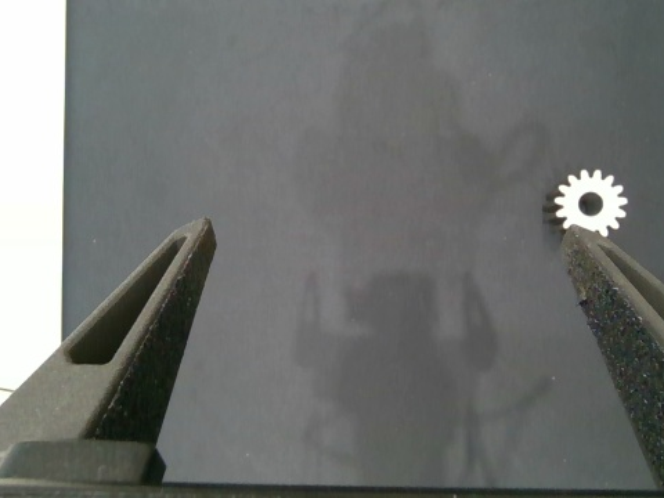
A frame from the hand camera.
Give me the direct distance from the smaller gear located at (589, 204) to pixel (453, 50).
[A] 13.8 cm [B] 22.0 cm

A

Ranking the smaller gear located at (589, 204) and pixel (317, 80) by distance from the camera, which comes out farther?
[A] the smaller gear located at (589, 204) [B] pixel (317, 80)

B

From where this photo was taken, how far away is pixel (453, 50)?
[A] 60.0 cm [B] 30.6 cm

B

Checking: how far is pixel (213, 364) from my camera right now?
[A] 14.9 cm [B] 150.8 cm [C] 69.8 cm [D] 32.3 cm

D

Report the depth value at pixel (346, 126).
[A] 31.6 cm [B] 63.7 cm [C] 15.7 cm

A

